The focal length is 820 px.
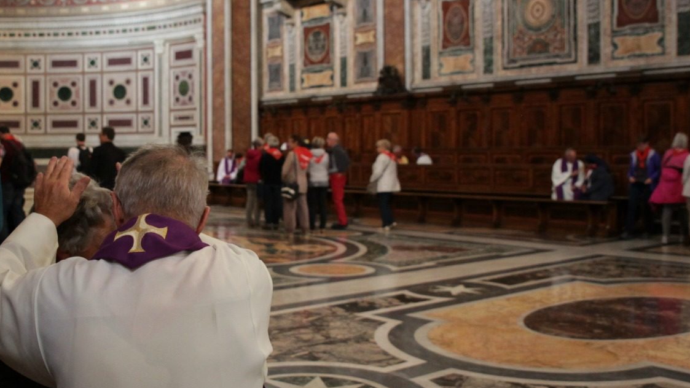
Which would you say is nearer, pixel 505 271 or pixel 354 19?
pixel 505 271

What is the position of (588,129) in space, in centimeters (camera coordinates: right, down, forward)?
(413, -109, 1481)

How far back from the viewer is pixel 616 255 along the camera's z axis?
10.7 metres

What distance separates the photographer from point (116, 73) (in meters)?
24.3

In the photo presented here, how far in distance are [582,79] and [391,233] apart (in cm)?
456

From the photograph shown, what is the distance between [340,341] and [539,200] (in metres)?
8.42

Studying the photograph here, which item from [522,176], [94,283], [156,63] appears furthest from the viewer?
[156,63]

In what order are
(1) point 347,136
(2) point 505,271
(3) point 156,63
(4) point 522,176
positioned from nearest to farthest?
(2) point 505,271, (4) point 522,176, (1) point 347,136, (3) point 156,63

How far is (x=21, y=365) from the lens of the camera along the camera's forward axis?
5.42 feet

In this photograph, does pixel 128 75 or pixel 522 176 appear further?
pixel 128 75

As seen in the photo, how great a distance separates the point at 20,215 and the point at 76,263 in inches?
353

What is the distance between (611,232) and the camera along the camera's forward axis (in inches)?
510

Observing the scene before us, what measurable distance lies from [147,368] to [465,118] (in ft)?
50.2

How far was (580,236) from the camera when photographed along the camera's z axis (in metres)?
12.9

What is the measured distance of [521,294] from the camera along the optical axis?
310 inches

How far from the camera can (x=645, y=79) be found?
46.4 feet

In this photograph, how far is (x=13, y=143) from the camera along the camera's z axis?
9.08 meters

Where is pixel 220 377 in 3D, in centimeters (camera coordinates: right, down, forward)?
(-24, 35, 156)

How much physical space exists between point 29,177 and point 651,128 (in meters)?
9.83

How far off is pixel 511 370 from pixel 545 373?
0.20 metres

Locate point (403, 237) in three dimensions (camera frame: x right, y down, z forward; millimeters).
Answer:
(880, 674, 12690)

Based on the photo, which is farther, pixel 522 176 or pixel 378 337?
pixel 522 176

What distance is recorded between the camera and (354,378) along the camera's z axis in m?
4.94
